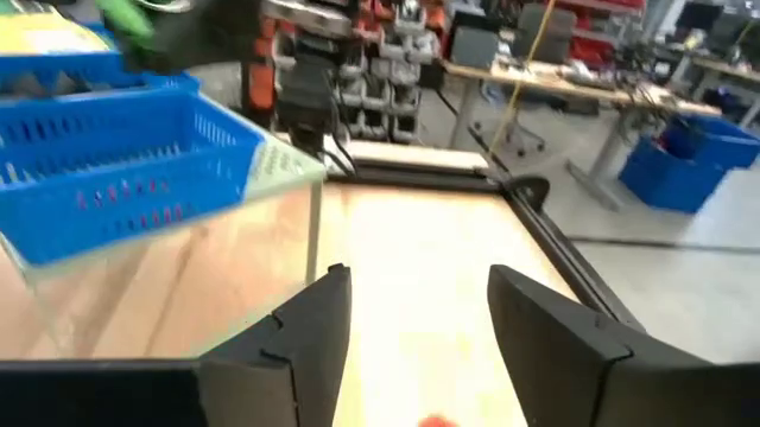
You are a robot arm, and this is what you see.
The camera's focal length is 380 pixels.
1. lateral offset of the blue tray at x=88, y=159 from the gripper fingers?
left: 8.7in
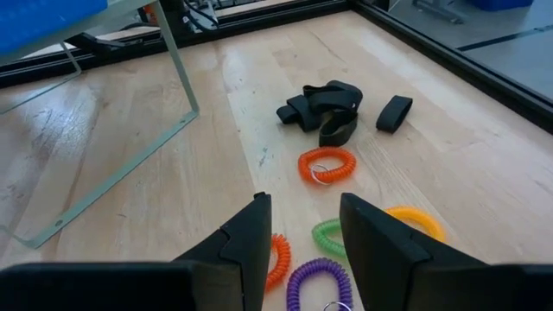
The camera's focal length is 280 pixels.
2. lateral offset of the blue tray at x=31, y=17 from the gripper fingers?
left: 7.0in
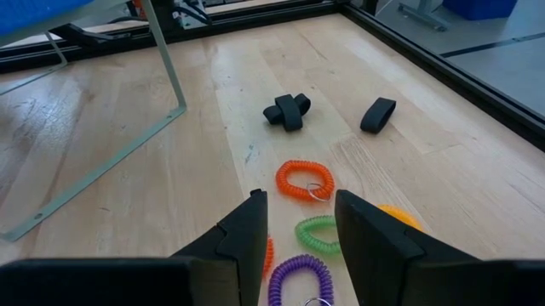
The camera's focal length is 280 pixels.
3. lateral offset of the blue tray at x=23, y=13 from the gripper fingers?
left: 7.1in
